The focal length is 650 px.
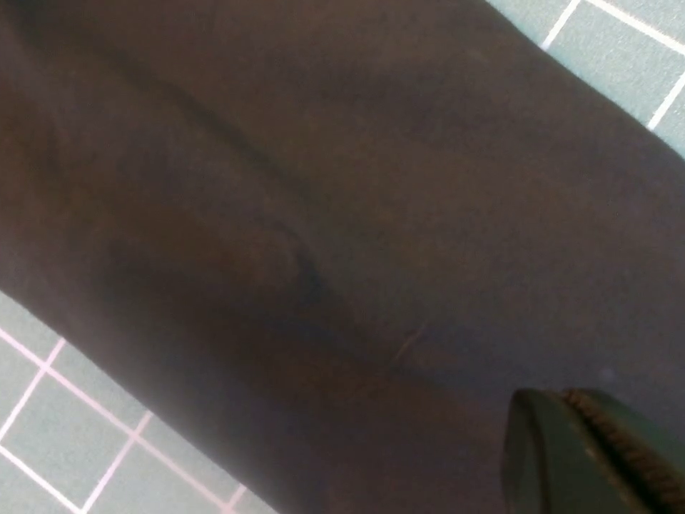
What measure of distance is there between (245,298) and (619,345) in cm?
12.7

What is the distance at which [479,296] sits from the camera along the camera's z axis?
0.221 m

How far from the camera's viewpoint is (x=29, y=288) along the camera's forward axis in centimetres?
24.8

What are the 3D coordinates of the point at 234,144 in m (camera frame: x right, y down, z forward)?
(-0.040, -0.042, 0.240)

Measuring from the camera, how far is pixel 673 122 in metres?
0.232

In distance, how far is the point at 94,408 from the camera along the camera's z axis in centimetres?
26.1

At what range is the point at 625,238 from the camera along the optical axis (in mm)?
219

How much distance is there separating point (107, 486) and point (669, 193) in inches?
9.33

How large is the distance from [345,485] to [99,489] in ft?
0.352

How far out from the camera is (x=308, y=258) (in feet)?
0.747

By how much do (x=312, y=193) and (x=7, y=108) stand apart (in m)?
0.126

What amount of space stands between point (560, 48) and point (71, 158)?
186 millimetres

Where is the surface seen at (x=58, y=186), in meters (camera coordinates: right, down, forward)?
(-0.107, -0.027, 0.243)

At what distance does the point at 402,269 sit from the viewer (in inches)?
8.88

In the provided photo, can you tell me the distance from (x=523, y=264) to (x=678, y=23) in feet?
0.344

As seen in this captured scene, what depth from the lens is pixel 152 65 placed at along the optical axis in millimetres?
248

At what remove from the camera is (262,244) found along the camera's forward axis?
0.230 meters

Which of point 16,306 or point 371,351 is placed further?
point 16,306

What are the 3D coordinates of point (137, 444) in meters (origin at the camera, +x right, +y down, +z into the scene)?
(-0.082, 0.075, 0.257)
